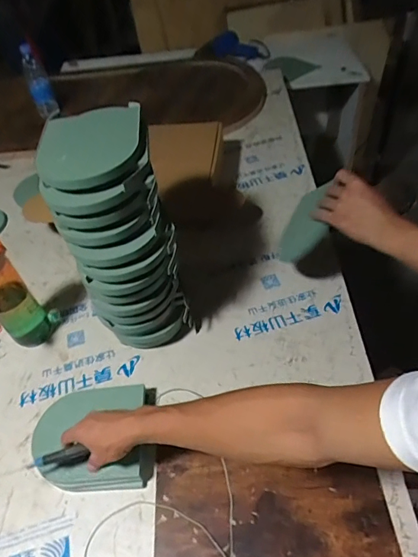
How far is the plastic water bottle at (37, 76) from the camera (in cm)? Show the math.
Edge pixels: (23, 43), (50, 118)
Actual size ≈ 25.1 cm
Size in the image = √((50 - 23)² + (118 - 43)²) = 80 px
Focal length ≈ 430 px
Depth = focal length × actual size / size in the image = 430 × 25.1 / 80 = 134.9 cm
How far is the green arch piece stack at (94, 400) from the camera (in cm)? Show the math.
Edge pixels: (31, 448), (155, 448)
Actual size ≈ 19.5 cm
Size in the image = 155 - 31 = 124 px
Depth = focal length × actual size / size in the image = 430 × 19.5 / 124 = 67.6 cm
